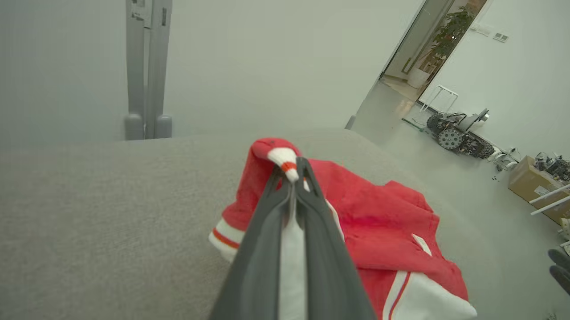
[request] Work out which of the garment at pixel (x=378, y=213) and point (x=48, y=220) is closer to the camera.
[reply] Point (x=48, y=220)
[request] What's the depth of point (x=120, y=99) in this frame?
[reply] 512mm
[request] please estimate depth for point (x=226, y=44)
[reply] 567mm
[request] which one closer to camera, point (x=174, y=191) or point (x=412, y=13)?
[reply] Point (x=174, y=191)
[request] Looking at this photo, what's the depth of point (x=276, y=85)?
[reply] 748mm
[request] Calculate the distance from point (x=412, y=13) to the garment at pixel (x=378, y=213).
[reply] 994mm
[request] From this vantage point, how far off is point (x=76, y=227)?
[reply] 193mm
